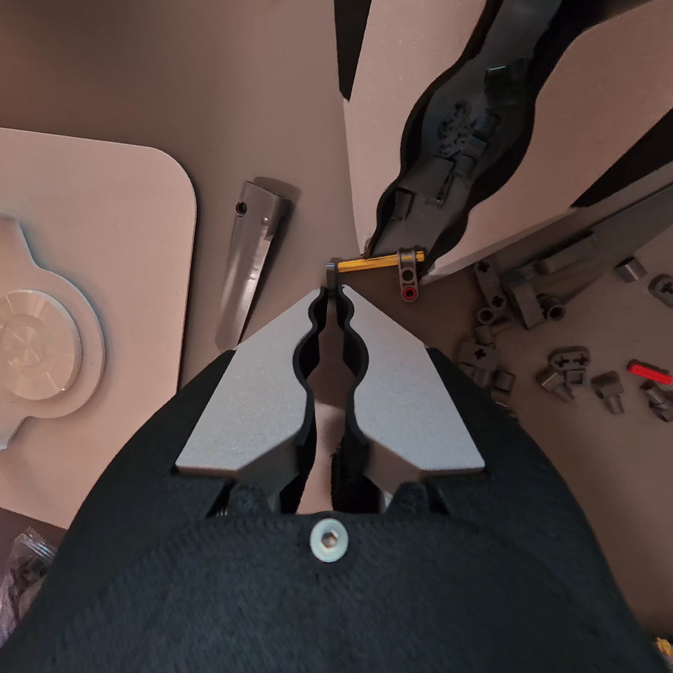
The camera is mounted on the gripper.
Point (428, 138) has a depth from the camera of 0.14 meters.
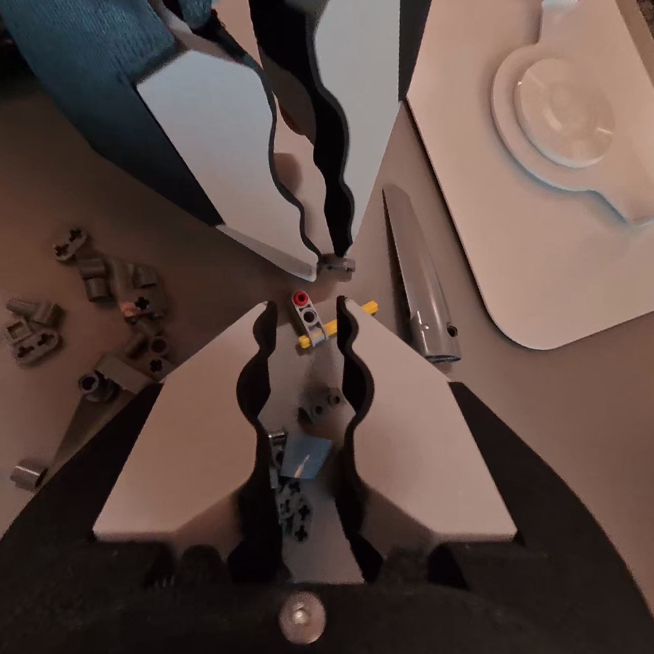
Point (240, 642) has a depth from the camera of 0.04 meters.
